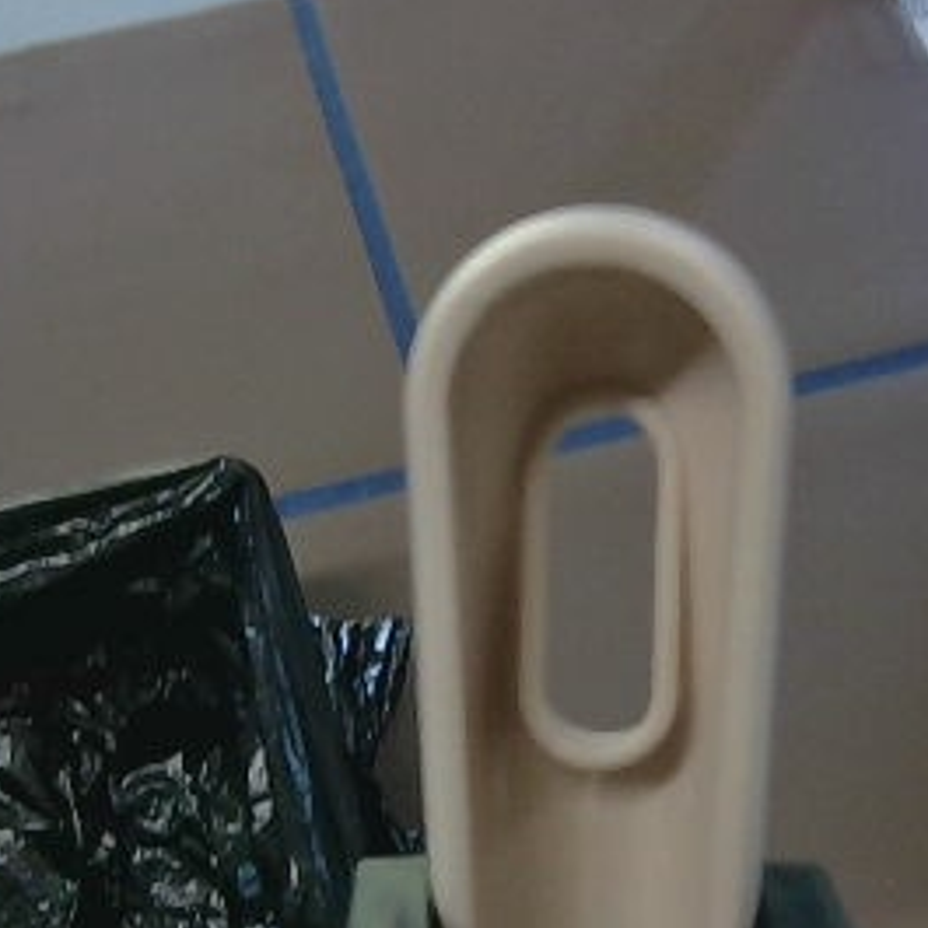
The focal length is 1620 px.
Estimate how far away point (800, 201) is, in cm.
63.4
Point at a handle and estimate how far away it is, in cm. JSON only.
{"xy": [597, 852], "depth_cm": 15.8}
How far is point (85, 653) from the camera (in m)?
0.484
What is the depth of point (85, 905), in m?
0.456
